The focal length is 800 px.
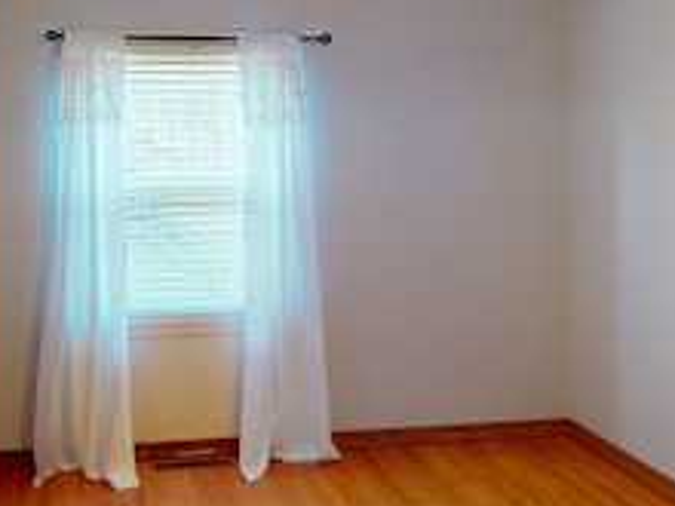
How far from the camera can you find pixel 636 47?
139 inches

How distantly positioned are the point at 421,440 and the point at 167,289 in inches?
55.6

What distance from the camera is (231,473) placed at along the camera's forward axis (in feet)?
11.7

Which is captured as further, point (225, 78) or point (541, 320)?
point (541, 320)

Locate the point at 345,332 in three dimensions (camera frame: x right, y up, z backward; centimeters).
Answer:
(0, -36, -391)

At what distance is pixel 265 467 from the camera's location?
362 centimetres

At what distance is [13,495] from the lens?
323cm

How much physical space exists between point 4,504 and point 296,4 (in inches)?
96.8

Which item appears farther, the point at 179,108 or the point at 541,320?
the point at 541,320

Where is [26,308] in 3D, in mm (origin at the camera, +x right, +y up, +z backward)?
(-1401, -244, -3450)

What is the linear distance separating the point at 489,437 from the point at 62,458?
200cm

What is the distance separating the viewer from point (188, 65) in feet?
11.4

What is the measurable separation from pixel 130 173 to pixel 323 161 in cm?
90

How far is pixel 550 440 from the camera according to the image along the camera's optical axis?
4164mm

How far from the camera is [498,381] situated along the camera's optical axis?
415 centimetres

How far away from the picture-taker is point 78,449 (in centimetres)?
347

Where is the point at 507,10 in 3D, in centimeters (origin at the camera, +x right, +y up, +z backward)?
(78, 117, -389)

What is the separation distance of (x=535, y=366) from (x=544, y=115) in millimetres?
1218

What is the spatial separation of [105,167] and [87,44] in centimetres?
54

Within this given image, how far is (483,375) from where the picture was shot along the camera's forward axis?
4122 mm
